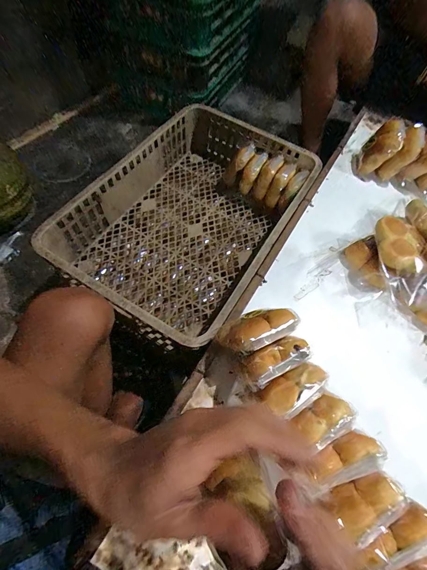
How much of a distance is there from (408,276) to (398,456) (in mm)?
295

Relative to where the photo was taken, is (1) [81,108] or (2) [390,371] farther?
(1) [81,108]

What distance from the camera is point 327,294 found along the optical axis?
0.542 metres

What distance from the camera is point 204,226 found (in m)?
0.772

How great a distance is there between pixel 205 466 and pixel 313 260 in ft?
1.601

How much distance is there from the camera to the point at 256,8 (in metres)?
1.064

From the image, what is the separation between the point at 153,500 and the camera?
0.540ft

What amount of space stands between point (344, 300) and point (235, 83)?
3.716 feet

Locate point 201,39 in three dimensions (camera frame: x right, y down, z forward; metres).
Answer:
(-0.038, -0.777, 0.894)

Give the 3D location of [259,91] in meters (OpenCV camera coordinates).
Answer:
(0.183, -0.769, 1.119)

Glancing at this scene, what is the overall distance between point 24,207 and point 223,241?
64.3 cm

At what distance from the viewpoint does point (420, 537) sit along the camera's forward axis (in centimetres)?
30.3

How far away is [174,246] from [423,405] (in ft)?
1.983

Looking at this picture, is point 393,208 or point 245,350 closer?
point 245,350

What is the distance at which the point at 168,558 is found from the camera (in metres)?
0.353

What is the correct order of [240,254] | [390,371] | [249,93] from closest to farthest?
[390,371], [240,254], [249,93]

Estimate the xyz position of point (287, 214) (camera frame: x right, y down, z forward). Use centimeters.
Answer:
(16.6, -15.9, 63.4)

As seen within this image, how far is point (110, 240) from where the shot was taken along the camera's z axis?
0.733m

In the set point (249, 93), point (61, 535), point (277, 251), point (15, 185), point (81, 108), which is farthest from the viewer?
point (249, 93)

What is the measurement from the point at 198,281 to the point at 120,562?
501 mm

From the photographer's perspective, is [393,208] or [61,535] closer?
[61,535]

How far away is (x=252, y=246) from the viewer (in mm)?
751

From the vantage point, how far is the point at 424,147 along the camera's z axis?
2.069ft
